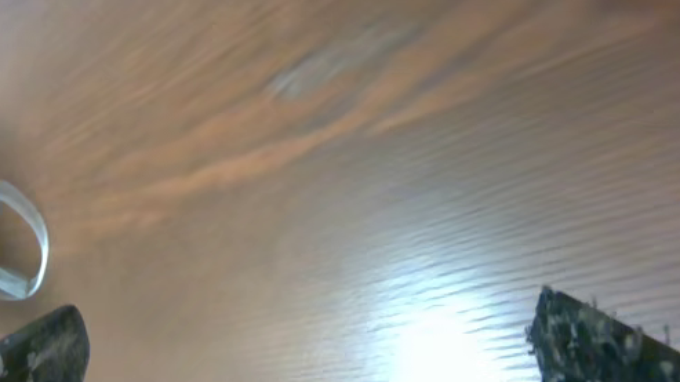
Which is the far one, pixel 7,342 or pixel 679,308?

pixel 679,308

